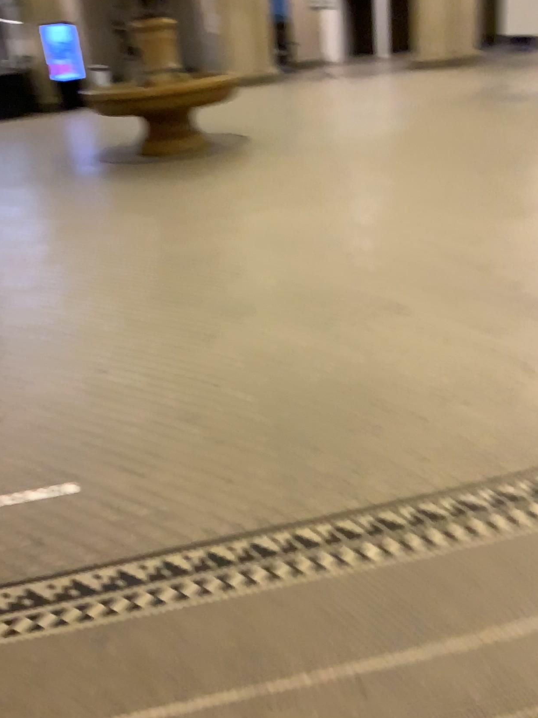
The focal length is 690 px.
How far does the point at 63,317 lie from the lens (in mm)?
3726

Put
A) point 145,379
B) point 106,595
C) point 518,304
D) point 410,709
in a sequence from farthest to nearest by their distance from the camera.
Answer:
point 518,304 → point 145,379 → point 106,595 → point 410,709

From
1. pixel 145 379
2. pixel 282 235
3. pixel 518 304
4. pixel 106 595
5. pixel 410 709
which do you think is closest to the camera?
pixel 410 709

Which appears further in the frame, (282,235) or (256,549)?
(282,235)

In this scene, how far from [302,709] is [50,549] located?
35.9 inches

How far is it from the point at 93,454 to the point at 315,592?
1.05 m

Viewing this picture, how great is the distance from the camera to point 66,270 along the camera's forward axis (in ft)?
14.6

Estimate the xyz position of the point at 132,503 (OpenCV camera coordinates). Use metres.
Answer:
(-0.43, 0.46, 2.19)

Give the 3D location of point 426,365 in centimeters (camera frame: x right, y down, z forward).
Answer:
(64, 3, 282)

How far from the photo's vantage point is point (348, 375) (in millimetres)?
2806

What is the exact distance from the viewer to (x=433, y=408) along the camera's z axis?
99.4 inches

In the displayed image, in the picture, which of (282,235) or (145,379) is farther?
(282,235)

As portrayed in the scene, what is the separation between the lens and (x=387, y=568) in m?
1.82

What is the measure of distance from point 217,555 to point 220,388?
0.98 meters

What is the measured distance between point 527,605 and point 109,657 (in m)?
1.01

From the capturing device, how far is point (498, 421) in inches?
95.4

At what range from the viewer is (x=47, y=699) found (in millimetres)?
1556

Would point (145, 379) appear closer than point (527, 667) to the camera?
No

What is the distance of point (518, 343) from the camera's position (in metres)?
2.95

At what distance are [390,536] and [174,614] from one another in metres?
0.62

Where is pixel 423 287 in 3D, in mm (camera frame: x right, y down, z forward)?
(805, -373, 3598)

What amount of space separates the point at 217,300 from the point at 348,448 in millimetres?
1576

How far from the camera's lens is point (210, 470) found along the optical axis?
2.31 metres
